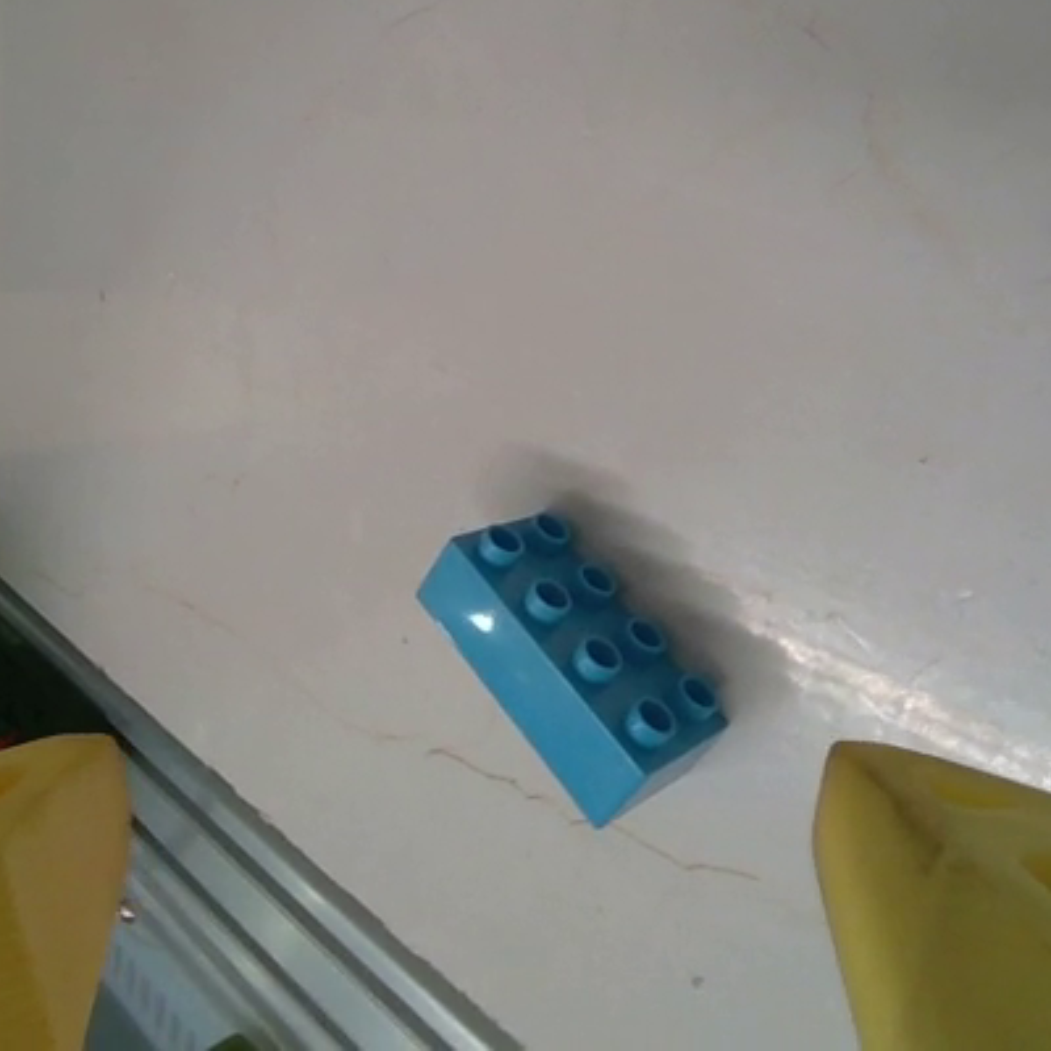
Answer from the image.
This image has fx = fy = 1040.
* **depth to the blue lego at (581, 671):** 20.5 cm.
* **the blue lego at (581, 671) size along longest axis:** 6.2 cm.
